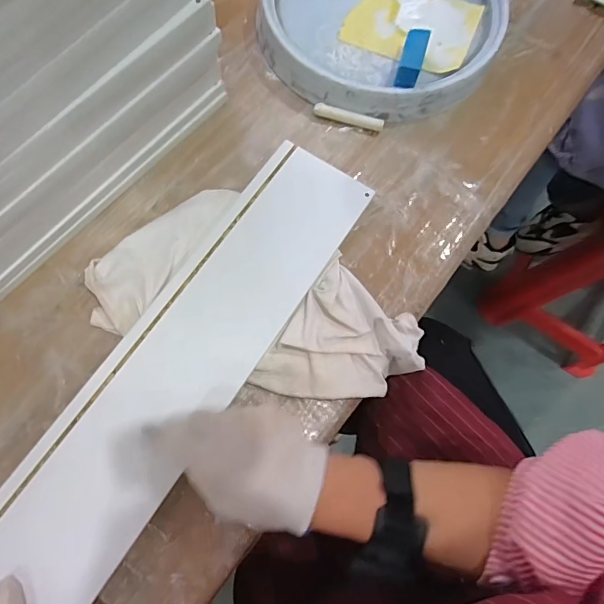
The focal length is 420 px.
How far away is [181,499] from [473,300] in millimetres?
1278

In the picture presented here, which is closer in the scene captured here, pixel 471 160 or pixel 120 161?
pixel 120 161

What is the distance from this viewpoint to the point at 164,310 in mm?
393

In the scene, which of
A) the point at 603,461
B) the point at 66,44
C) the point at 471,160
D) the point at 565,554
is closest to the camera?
the point at 565,554

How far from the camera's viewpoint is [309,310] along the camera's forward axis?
41.8cm

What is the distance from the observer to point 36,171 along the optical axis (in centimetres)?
35.7

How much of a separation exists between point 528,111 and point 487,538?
49.8cm

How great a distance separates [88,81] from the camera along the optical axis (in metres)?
0.357

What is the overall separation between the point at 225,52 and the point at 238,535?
0.555 metres

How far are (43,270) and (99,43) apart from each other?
22.3 cm

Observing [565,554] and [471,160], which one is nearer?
[565,554]

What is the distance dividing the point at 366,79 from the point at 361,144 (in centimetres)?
7.6

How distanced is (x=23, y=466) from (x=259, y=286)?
10.46 inches

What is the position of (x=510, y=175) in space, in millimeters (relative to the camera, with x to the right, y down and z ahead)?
(235, -142, 528)

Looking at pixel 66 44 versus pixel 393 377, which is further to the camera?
pixel 393 377

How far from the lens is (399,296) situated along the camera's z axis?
0.453 meters

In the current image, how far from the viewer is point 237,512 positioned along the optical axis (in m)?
0.300

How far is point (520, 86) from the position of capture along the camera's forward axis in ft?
1.895

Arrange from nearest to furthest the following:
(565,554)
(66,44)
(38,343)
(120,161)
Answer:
(565,554) < (66,44) < (38,343) < (120,161)

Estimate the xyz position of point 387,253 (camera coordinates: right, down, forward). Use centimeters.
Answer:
(8.8, -5.0, 46.9)

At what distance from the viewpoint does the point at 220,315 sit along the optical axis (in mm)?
403

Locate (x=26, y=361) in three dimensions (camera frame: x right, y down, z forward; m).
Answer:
(-0.278, 0.061, 0.383)

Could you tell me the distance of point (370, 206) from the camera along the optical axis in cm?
48.6
